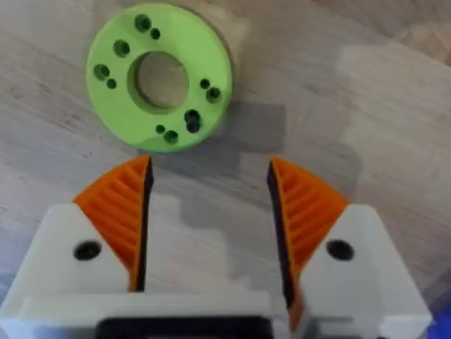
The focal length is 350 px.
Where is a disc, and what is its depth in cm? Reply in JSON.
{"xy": [206, 54], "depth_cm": 20.8}
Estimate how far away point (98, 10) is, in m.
0.222
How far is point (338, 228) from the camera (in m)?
0.123
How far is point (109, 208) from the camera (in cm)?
13.7
